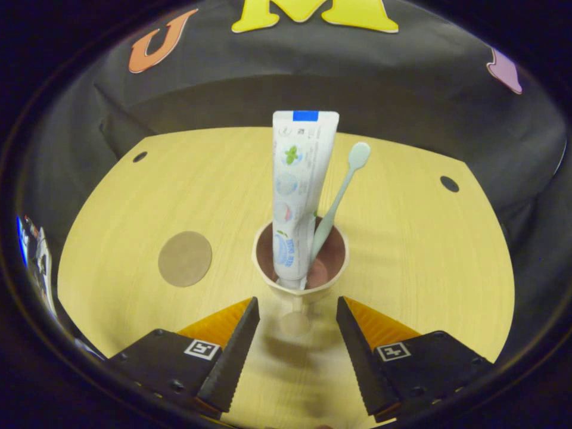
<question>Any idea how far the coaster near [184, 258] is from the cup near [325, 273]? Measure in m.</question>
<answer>0.186 m</answer>
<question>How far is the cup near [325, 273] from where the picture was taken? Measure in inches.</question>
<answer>8.1 in</answer>
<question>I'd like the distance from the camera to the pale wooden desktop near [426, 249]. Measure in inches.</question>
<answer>8.6 in</answer>
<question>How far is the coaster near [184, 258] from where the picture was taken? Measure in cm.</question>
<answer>23.0 cm</answer>
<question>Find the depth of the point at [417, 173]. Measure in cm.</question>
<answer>32.8 cm</answer>
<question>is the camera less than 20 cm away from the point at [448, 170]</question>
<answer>no</answer>
